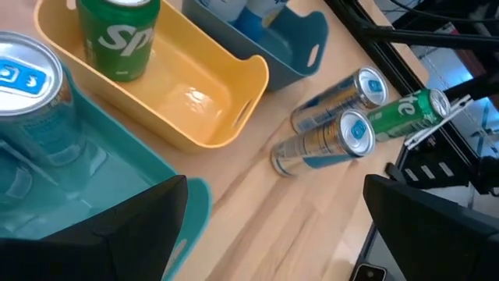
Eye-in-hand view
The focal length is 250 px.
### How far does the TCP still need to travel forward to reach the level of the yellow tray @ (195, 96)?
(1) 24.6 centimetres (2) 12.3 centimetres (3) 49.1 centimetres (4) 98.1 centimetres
(1) 24.6 centimetres

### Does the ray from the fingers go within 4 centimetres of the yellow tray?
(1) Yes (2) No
(2) No

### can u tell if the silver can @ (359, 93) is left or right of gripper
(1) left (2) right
(2) right

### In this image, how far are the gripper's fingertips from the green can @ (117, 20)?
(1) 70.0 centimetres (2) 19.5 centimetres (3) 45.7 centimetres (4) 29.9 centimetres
(2) 19.5 centimetres

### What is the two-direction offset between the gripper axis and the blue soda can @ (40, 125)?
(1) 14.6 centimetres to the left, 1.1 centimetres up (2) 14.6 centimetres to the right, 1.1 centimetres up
(1) 14.6 centimetres to the left, 1.1 centimetres up

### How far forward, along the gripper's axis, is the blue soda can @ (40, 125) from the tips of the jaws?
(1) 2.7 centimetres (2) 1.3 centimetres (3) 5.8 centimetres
(3) 5.8 centimetres

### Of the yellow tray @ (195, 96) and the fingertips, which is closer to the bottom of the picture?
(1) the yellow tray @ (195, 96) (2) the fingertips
(2) the fingertips

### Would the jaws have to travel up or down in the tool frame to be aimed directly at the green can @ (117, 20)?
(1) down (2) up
(2) up

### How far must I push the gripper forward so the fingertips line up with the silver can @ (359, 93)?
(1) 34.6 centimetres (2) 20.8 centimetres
(2) 20.8 centimetres

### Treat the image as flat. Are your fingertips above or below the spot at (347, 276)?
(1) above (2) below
(1) above

